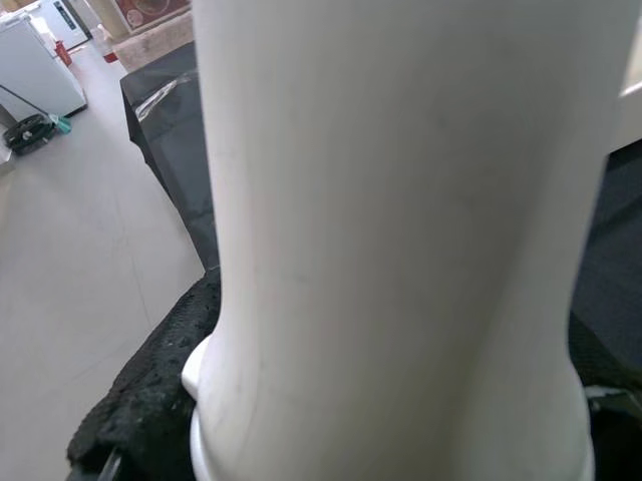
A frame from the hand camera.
**I need the actual distance from the spot at <460, 379> to the leg near <401, 231>, not the on-screen one. Reply in plain English.**
Straight-line distance, the spot at <460, 379> to the leg near <401, 231>: 0.8 inches.

**I need the actual distance from the spot at <379, 372> to the spot at <191, 344>, not the on-screen one. Reply in plain English.**
Straight-line distance, the spot at <379, 372> to the spot at <191, 344>: 1.4 inches.

**I need the actual distance from the spot at <330, 145> to the spot at <607, 362>, not the on-screen one. Reply in plain English.**
Straight-line distance, the spot at <330, 145> to the spot at <607, 362>: 2.2 inches.

**I need the actual distance from the spot at <454, 189> to the spot at <186, 171>, not the on-screen one. Reply in plain English.**
Straight-line distance, the spot at <454, 189> to the spot at <186, 171>: 13.1 inches.

**How far back from the lens is the leg near <401, 231>? Answer in a sentence.**
From the lens, the leg near <401, 231> is about 1.8 inches away.

**Does the spot at <191, 344> appear closer to the camera than the spot at <454, 189> in this picture? Return a boolean.**
false

